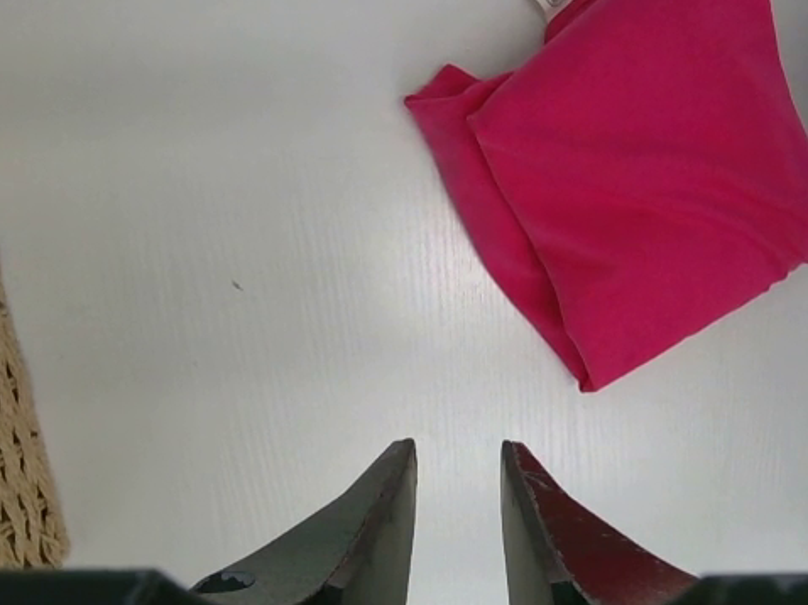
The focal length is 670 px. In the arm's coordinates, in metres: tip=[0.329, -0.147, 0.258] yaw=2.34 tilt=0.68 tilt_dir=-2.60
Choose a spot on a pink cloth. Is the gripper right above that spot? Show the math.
Pink cloth: at (638, 186)
Going straight down, the gripper lands at: (387, 312)
Offset right in the picture ≈ 0.127 m
Offset up in the picture ≈ 0.068 m
Picture right, in the arm's axes = (cos(yaw), sin(yaw)) = (cos(2.34), sin(2.34)) = (-0.696, 0.718)
Picture up, in the arm's axes = (-sin(yaw), cos(yaw)) = (-0.718, -0.696)
Move = offset right × picture right + offset up × picture up = 0.127 × (-0.696, 0.718) + 0.068 × (-0.718, -0.696) = (-0.137, 0.044) m
New position = tip + move = (0.329, -0.147) + (-0.137, 0.044) = (0.192, -0.103) m
Length of the move = √((-0.137)² + 0.044²) = 0.144 m
Lined up (within 0.02 m)? 0.144 ≥ 0.02, so no
